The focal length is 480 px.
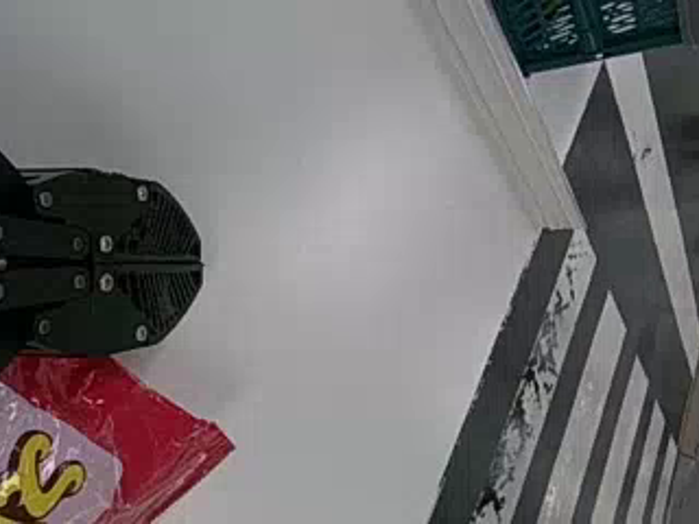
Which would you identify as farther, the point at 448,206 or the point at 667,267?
the point at 667,267

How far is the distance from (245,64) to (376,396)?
0.214m

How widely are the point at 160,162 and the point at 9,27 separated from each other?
0.067m

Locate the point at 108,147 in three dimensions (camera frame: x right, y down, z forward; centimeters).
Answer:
(-9.6, -4.5, 18.6)

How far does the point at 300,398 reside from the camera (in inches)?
10.54

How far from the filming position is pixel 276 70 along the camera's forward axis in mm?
239

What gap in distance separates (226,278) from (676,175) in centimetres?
466.8

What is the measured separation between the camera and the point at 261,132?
0.772 ft

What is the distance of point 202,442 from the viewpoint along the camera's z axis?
218mm

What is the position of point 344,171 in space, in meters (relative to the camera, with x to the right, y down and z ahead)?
(-0.003, -0.053, 0.277)

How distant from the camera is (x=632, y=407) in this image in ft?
11.824

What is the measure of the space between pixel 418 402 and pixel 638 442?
4.406m

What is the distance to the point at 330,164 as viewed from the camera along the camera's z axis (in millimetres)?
269

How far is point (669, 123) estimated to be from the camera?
366.5cm

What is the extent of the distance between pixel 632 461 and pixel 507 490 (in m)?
2.212

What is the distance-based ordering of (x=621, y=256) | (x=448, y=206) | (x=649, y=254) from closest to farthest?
(x=448, y=206) → (x=621, y=256) → (x=649, y=254)

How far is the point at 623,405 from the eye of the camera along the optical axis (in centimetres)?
343.7

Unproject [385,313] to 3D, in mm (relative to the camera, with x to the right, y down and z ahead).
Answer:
(24, 34, 314)

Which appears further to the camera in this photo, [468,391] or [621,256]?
[621,256]

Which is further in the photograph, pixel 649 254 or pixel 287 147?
pixel 649 254

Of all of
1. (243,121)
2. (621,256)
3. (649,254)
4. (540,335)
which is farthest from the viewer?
(649,254)

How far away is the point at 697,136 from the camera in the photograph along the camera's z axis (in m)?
4.407

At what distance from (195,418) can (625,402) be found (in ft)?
13.059
